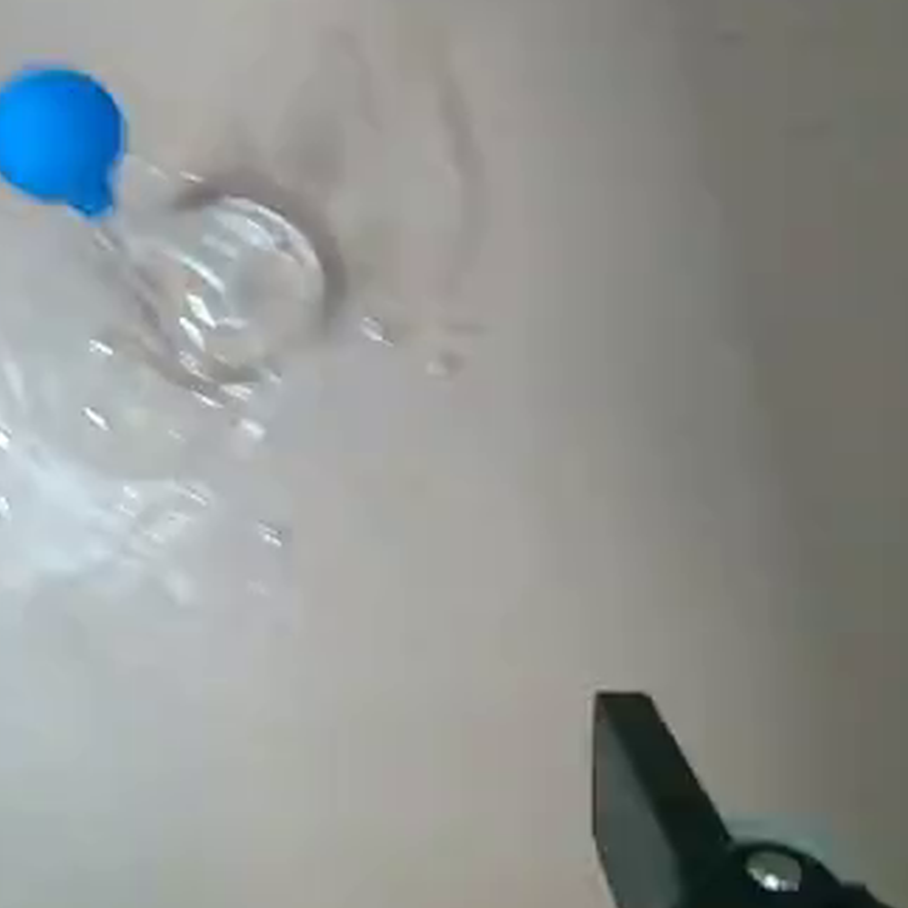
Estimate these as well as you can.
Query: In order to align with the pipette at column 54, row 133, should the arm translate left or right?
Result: Left.
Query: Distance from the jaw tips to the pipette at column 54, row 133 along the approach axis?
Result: 11.7 cm.
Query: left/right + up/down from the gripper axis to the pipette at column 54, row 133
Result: Left by 6.1 cm, up by 8.7 cm.
